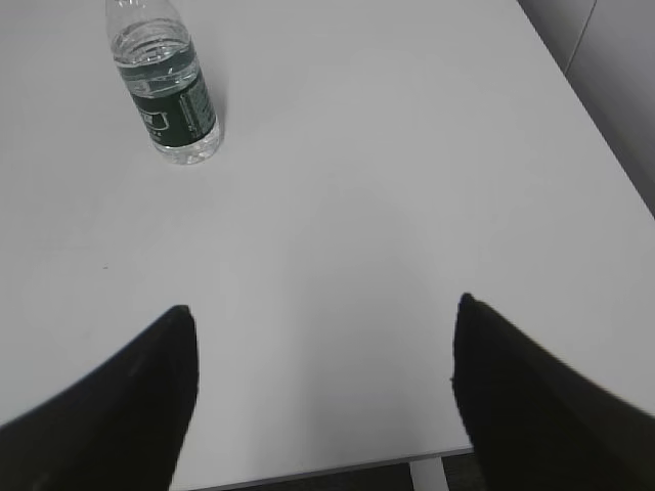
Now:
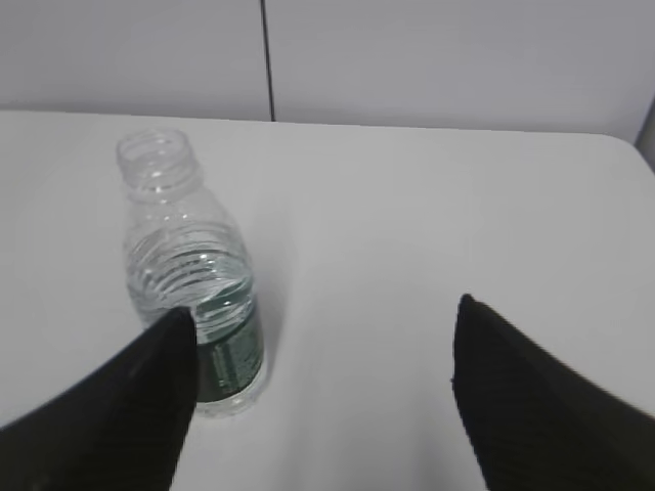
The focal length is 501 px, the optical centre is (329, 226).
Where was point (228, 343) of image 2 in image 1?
[188, 94]
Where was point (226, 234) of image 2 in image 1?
[170, 15]
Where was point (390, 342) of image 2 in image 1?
[302, 106]
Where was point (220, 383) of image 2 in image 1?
[189, 128]
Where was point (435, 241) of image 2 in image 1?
[329, 39]
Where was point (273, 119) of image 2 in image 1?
out of view
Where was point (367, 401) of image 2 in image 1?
[291, 139]
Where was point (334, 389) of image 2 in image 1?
[267, 137]
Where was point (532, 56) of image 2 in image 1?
out of view
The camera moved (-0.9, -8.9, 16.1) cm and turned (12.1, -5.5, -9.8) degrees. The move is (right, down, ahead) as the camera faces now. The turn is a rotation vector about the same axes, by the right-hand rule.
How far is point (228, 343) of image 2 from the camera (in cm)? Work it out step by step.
Match in image 1: (188, 94)
Lens distortion: small
With the camera's turn undone = (188, 94) rotated by (-12.1, 5.5, 9.8) degrees = (257, 187)
Disparity in y = 187 - 343 = -156 px
Pixels from centre = 187 - 226 = -39 px
Depth = (focal length * move down - pixels from centre * move ahead) / disparity = (501 * (-8.9) - (-39) * 16.1) / (-156) = (-4458.9 - (-627.9)) / (-156) = -3831 / (-156) = 24.6 cm
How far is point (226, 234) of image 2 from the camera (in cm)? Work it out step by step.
Match in image 1: (170, 15)
Lens distortion: small
With the camera's turn undone = (170, 15) rotated by (-12.1, 5.5, 9.8) degrees = (256, 116)
Disparity in y = 116 - 234 = -118 px
Pixels from centre = 116 - 226 = -110 px
Depth = (focal length * move down - pixels from centre * move ahead) / disparity = (501 * (-8.9) - (-110) * 16.1) / (-118) = (-4458.9 - (-1771)) / (-118) = -2687.9 / (-118) = 22.8 cm
